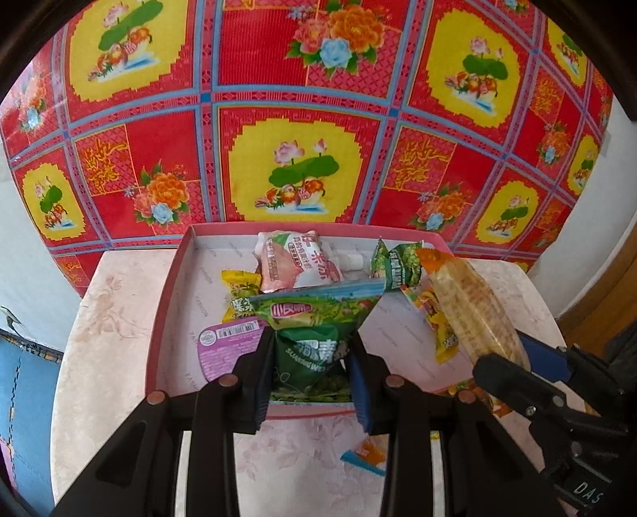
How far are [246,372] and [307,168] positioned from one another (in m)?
0.172

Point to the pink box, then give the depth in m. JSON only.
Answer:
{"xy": [165, 302], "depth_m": 0.166}

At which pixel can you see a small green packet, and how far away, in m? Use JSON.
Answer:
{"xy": [398, 263], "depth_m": 0.221}

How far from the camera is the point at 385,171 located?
0.204 m

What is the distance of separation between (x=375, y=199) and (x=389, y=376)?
7.46 inches

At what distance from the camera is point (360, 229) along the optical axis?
25.2 centimetres

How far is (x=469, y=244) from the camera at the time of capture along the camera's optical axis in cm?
28.8

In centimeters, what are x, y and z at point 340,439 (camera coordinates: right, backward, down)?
(2.3, -14.0, 11.9)

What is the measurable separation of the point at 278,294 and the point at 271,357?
27 mm

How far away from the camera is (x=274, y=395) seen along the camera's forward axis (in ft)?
0.322

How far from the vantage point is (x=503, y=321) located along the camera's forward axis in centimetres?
9.3

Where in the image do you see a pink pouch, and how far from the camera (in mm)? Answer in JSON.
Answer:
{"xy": [295, 259], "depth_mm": 209}

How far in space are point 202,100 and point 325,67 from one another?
0.095m

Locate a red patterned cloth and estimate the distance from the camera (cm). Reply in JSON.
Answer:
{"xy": [299, 119], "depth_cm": 16.3}

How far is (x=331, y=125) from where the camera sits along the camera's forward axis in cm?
16.9

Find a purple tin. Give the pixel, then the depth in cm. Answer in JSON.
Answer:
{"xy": [223, 346], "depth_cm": 15.8}

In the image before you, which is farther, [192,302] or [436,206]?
[436,206]

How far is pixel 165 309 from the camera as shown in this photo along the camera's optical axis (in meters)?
0.165

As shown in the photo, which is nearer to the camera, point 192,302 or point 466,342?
point 466,342

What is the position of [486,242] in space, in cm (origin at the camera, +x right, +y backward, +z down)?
(26.3, -28.6, -4.2)

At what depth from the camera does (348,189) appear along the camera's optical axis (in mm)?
217

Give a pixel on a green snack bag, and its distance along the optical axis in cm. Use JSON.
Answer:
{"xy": [315, 318], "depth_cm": 9.5}

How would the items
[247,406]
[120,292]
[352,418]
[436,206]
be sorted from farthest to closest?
[436,206]
[120,292]
[352,418]
[247,406]
